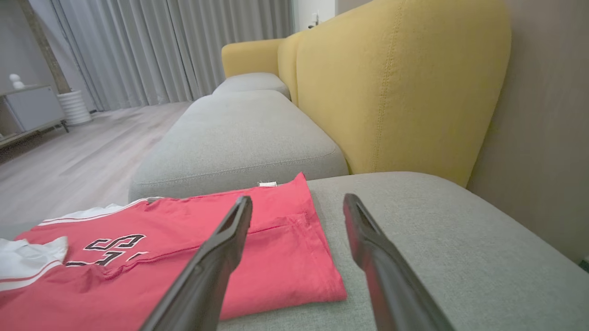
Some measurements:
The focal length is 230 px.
Which is closest to the camera between the floor at (78, 156) and the plain brownish wall at (543, 115)? -> The plain brownish wall is closer to the camera.
camera to the white ribbed pot at (76, 106) distance pls
(in inches) -> Its depth is about 96.3 inches.
Does the spot at (42, 93) lie beyond 40 inches of the camera? -> Yes.
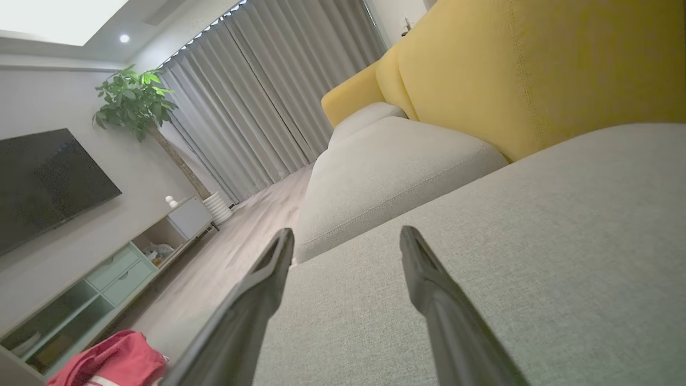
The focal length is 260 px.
Which is closest to the camera between the low cabinet at (107, 279) and the leafy plant at (133, 99)? -> The low cabinet is closer to the camera.
camera to the dark TV at (49, 182) distance pls
(in inches) -> Its depth is about 75.3 inches.
Does the spot at (375, 34) lie beyond 73 inches of the camera? -> Yes.
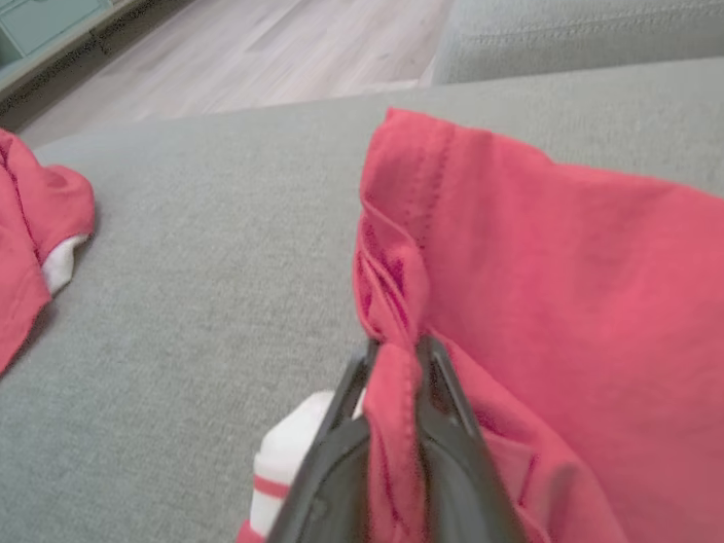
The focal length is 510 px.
Which is closest to the camera between the spot at (139, 166) and the spot at (506, 230)? -> The spot at (506, 230) is closer to the camera.
camera to the spot at (182, 438) distance pls
(in inches) -> Its depth is about 6.8 inches.
Does the spot at (37, 27) lie beyond 100 inches of the camera? -> No.
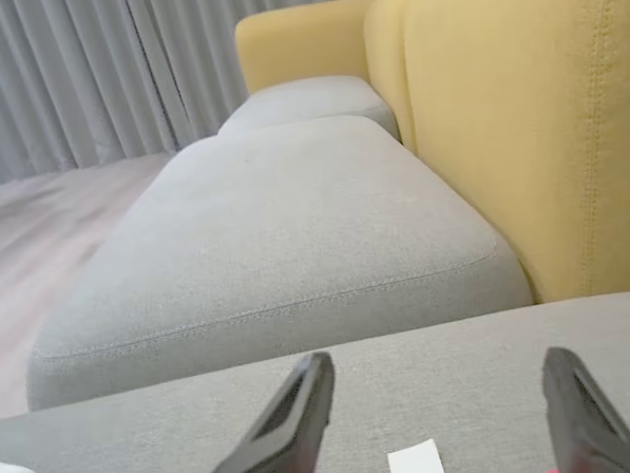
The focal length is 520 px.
Which is closest to the camera between the spot at (43, 112) and the spot at (264, 240)? -> The spot at (264, 240) is closer to the camera.
camera to the spot at (296, 414) distance pls
(in inches) -> Its depth is about 3.5 inches.
Does the spot at (308, 16) lie beyond 200 inches of the camera? -> No.
